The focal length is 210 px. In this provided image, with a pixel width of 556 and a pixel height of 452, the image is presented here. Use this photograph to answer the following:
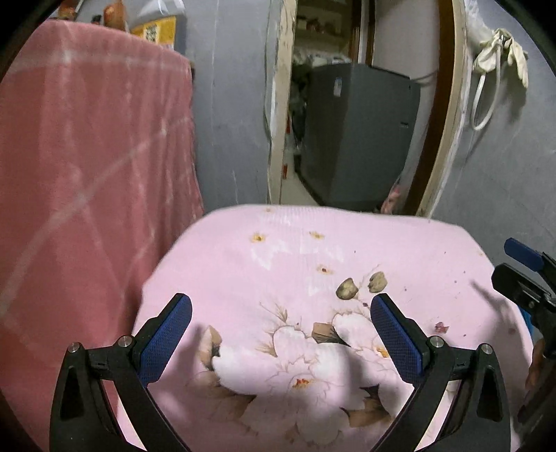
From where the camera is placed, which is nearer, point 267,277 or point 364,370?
point 364,370

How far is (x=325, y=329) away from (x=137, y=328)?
158 mm

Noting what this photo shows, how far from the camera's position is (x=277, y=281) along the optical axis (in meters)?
0.184

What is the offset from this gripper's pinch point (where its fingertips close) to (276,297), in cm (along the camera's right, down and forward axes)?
(-0.2, 1.7, 4.0)

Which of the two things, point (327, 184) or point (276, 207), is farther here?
point (327, 184)

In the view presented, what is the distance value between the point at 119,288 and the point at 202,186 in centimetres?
47.7

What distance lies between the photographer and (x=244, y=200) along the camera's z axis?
649mm

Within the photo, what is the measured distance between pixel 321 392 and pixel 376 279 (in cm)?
12.6

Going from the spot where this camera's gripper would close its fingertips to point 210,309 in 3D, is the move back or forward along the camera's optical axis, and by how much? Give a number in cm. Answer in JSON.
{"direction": "forward", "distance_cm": 2.3}

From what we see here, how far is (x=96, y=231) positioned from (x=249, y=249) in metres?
0.145

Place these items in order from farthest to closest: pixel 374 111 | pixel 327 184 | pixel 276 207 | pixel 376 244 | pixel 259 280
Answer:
pixel 327 184, pixel 374 111, pixel 276 207, pixel 376 244, pixel 259 280

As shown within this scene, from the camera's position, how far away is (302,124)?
136.1cm

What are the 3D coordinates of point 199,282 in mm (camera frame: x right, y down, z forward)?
(-70, 42, 175)

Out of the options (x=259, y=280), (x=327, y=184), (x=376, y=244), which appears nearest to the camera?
(x=259, y=280)

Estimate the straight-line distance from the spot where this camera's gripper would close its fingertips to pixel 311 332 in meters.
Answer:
0.050

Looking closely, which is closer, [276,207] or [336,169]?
[276,207]

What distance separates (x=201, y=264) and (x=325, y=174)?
1061 millimetres

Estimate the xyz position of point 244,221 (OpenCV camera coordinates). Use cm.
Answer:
(-4.1, -1.5, 24.4)

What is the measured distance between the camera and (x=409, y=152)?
3.308ft

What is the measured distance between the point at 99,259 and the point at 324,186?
1.142m

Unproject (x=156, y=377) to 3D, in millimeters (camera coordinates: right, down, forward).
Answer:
(-50, 58, 61)

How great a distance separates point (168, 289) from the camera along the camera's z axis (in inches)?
6.60

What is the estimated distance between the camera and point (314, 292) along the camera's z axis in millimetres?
179

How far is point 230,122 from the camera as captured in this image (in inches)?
19.45

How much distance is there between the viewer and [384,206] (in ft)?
3.810

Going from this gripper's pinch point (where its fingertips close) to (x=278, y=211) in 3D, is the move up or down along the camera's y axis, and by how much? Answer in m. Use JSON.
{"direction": "up", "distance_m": 0.063}

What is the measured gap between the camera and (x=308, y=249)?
0.713 ft
